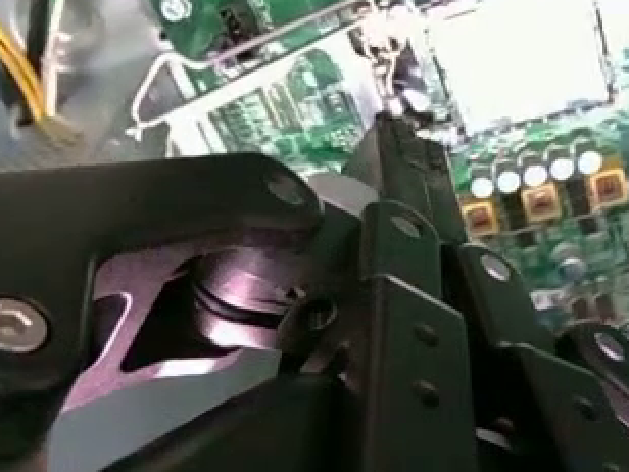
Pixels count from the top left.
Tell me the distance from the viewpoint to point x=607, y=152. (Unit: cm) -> 21.8 cm or so.
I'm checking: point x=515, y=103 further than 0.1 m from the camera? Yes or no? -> yes
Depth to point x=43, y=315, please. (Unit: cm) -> Maybe 7.7 cm.
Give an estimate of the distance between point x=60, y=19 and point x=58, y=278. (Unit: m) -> Estimated: 0.165 m.
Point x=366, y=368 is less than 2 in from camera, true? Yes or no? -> no
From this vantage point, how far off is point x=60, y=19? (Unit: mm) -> Roughly 226 mm.
